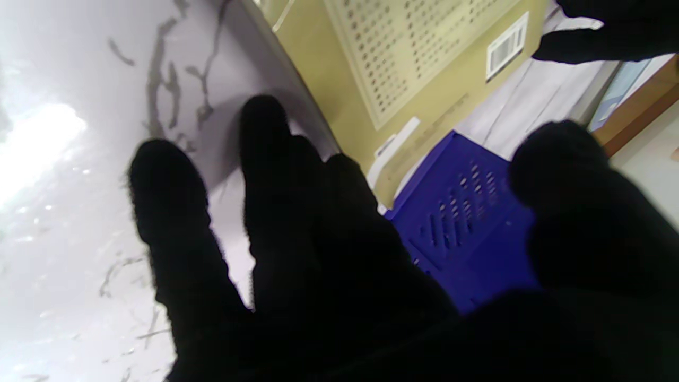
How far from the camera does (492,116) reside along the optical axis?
243 mm

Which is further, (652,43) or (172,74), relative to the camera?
(652,43)

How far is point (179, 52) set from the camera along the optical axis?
8.6 centimetres

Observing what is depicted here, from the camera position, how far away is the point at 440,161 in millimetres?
205

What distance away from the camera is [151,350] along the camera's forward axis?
0.494 feet

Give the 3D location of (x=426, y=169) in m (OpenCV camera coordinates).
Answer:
(0.070, -0.015, 0.209)

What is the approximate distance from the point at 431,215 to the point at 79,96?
192 millimetres

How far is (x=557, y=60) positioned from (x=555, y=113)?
0.642ft

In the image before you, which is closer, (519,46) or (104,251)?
(104,251)

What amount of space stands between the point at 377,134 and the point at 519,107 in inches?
8.12

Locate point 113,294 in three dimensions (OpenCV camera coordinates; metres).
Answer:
(-0.089, 0.042, 0.118)

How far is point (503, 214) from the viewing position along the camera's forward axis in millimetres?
177

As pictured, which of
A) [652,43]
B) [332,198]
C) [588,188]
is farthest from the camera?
[652,43]

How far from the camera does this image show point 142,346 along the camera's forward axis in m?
0.145

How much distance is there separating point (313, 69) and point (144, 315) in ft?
0.437

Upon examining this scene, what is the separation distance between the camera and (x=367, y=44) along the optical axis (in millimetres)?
109

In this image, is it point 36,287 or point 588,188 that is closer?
point 588,188

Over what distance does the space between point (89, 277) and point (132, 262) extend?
14mm

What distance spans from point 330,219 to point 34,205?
90mm

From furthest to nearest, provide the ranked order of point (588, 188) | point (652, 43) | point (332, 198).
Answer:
point (652, 43) > point (332, 198) > point (588, 188)

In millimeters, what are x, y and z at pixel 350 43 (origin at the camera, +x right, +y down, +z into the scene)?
(7, -53, 105)

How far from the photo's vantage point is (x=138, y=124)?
90mm

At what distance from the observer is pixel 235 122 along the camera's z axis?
109 millimetres
